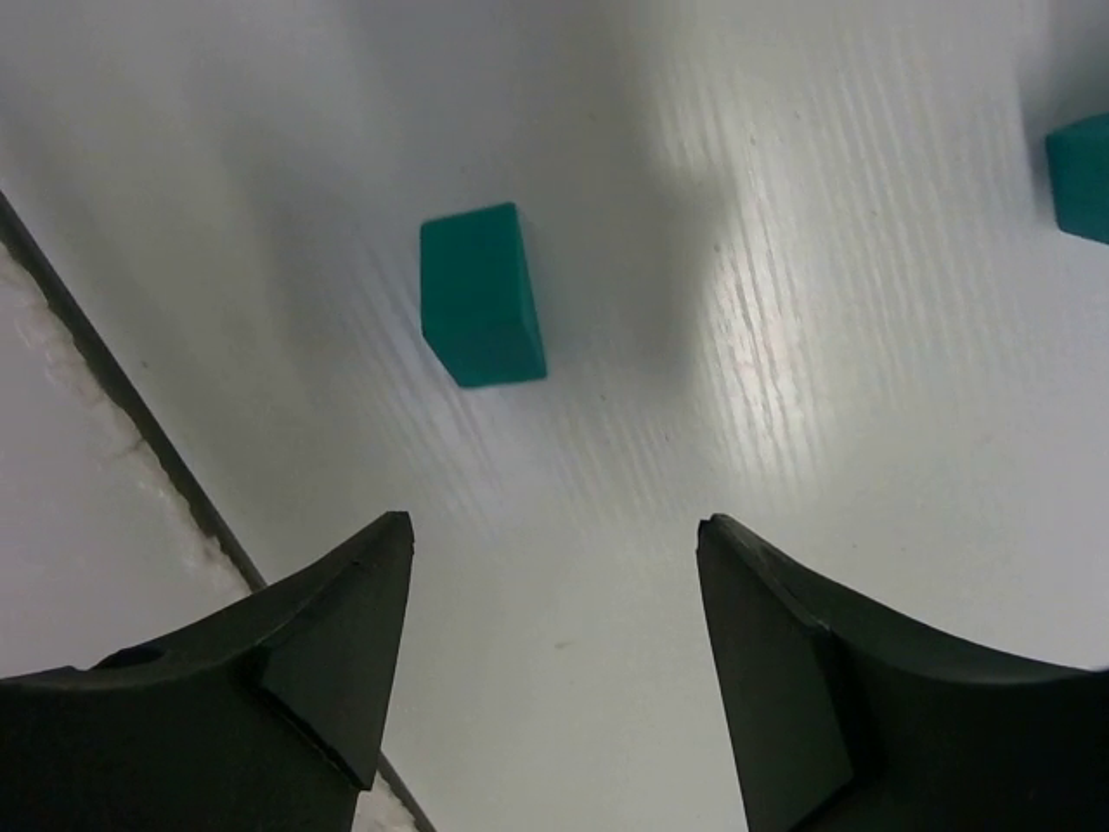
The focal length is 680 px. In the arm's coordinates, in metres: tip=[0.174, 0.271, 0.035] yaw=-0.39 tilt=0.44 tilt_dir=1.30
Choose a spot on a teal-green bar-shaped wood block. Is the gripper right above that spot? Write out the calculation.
Teal-green bar-shaped wood block: at (479, 321)
Going straight down, the gripper lands at: (566, 425)
Offset right in the image ≈ -0.020 m
Offset up in the image ≈ 0.037 m
Image right, in the arm's axes = (cos(yaw), sin(yaw)) = (cos(-0.39), sin(-0.39)) = (0.925, -0.380)
Image up, in the arm's axes = (-sin(yaw), cos(yaw)) = (0.380, 0.925)
Move = offset right * image right + offset up * image up = -0.020 * (0.925, -0.380) + 0.037 * (0.380, 0.925) = (-0.004, 0.042) m
New position = tip + move = (0.174, 0.271) + (-0.004, 0.042) = (0.170, 0.313) m
Distance to move = sqrt((-0.004)^2 + 0.042^2) = 0.042 m
Lined up (within 0.02 m)? 0.042 >= 0.02, so no
